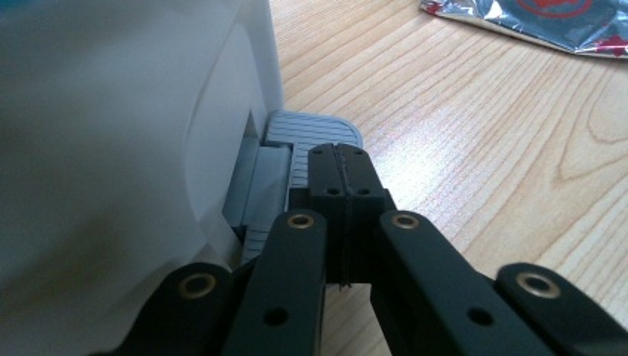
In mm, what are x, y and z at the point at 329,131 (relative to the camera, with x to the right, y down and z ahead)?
(6, -18, 127)

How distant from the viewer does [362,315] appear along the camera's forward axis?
102 millimetres

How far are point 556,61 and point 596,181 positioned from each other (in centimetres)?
7.1

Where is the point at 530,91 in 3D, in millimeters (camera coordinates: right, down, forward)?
(101, -41, 149)

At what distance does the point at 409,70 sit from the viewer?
163 millimetres

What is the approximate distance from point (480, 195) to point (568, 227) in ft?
0.098

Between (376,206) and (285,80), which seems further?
(285,80)

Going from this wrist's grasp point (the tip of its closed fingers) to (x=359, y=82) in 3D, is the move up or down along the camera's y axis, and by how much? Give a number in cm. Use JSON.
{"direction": "up", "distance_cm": 4.3}

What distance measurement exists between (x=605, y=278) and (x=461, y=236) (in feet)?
0.145

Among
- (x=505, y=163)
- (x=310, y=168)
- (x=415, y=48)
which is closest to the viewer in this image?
(x=310, y=168)

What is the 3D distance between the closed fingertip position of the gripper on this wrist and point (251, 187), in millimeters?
28

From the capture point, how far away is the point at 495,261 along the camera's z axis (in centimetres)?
10.8

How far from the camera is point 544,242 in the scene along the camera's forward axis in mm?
110

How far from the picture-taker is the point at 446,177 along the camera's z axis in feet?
0.418

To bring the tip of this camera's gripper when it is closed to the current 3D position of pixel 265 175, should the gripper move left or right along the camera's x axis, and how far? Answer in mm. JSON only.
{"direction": "left", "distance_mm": 22}

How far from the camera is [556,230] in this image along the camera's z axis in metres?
0.112

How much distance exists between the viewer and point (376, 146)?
5.45 inches

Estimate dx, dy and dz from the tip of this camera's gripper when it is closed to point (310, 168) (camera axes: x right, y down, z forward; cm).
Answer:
(-0.6, 0.2, -1.6)

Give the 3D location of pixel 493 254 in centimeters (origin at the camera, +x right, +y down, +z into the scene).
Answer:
(6.2, 2.6, 11.0)

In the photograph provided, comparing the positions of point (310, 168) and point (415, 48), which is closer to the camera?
point (310, 168)

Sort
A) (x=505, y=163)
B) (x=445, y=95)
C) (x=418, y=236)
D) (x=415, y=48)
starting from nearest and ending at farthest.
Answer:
(x=418, y=236), (x=505, y=163), (x=445, y=95), (x=415, y=48)

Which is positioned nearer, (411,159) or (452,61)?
(411,159)

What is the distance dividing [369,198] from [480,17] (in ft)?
0.501

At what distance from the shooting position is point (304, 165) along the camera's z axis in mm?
111

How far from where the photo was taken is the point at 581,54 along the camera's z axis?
15.8 cm

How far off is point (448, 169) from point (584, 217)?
49 millimetres

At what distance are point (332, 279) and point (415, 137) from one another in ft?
0.263
